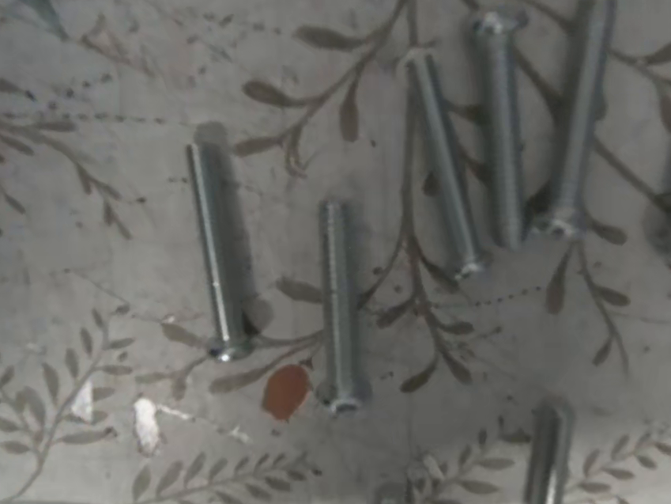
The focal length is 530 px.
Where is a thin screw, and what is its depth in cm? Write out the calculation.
Pixel: (229, 346)
Endpoints: (208, 145), (231, 360)
Apparent size = sqrt((231 - 208)^2 + (360 - 145)^2) = 216 px
Actual size ≈ 3.4 cm
Distance = focal length * actual size / apparent size = 530 * 3.4 / 216 = 8.3 cm
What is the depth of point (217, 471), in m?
0.102
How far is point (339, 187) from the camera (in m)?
0.087
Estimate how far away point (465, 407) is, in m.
0.101
